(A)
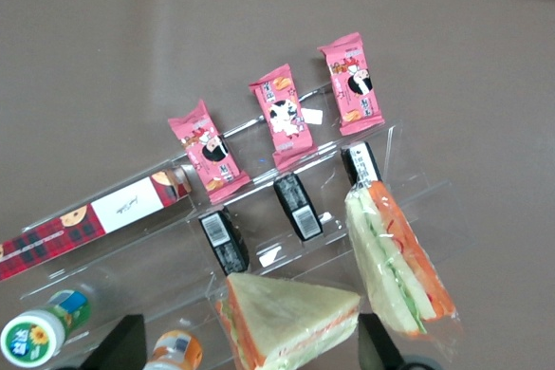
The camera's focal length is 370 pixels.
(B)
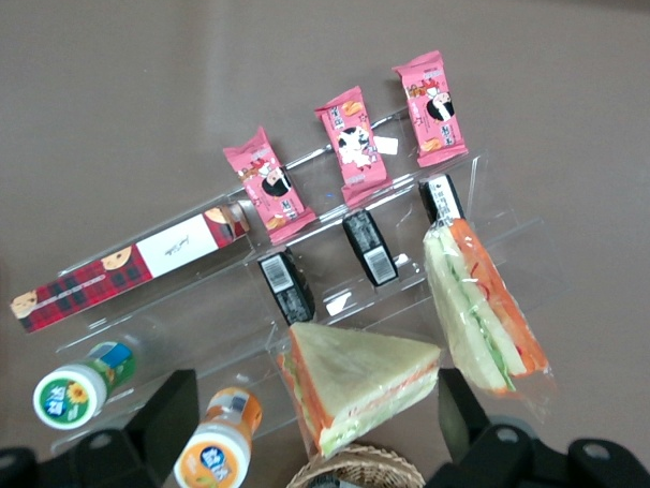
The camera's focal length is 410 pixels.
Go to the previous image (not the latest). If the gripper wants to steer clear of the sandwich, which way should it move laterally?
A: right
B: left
B: left
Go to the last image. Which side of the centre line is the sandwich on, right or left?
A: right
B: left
A: right
